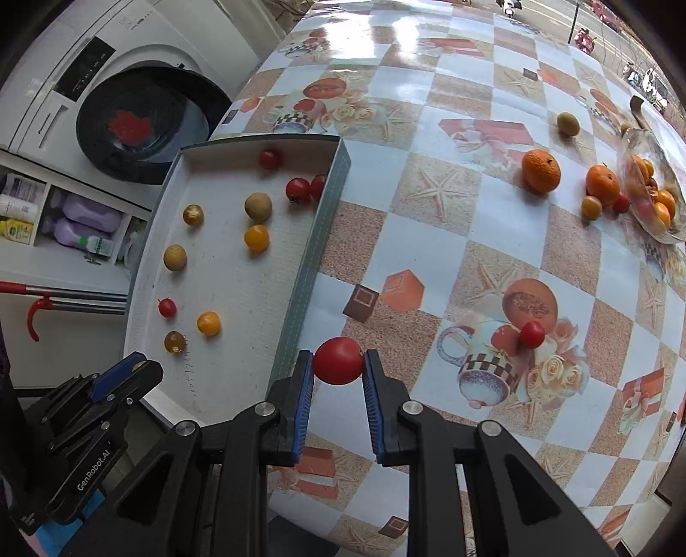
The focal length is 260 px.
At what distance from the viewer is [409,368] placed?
18.3cm

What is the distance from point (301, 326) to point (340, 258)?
63 mm

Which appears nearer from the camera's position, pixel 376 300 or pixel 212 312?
pixel 376 300

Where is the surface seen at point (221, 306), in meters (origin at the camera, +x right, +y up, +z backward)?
(-0.107, -0.013, -0.227)

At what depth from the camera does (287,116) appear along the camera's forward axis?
0.798ft

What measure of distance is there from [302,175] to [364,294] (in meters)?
0.123

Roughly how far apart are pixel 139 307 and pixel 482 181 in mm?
380

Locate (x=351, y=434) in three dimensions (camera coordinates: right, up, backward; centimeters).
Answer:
(1.2, -11.3, -18.8)

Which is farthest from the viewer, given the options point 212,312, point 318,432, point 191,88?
point 191,88

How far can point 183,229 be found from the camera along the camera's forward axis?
25.9cm

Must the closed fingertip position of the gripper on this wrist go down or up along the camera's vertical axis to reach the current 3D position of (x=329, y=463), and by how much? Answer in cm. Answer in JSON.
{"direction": "down", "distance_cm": 10.8}

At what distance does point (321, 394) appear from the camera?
0.199 metres

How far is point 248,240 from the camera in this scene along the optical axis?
0.687 ft

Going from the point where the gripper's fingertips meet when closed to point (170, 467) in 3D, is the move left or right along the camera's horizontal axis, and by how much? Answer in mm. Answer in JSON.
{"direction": "left", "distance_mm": 43}

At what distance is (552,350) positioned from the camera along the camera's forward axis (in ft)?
0.493

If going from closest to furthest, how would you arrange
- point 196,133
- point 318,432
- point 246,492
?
point 246,492
point 318,432
point 196,133

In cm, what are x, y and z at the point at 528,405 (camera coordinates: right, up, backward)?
(15.0, -8.7, -15.1)

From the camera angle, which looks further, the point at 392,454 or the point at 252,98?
the point at 252,98

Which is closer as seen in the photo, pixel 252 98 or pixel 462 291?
pixel 462 291

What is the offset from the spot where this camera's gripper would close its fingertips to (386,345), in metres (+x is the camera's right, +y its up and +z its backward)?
(0.036, -0.002, -0.061)

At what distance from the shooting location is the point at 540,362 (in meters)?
0.152

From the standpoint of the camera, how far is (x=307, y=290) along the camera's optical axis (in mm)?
200

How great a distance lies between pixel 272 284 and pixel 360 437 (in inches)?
5.70

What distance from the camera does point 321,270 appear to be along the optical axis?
0.211 meters

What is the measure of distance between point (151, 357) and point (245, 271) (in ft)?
0.569

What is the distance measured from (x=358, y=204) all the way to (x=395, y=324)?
0.334 ft

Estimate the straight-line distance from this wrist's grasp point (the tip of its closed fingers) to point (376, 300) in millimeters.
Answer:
78
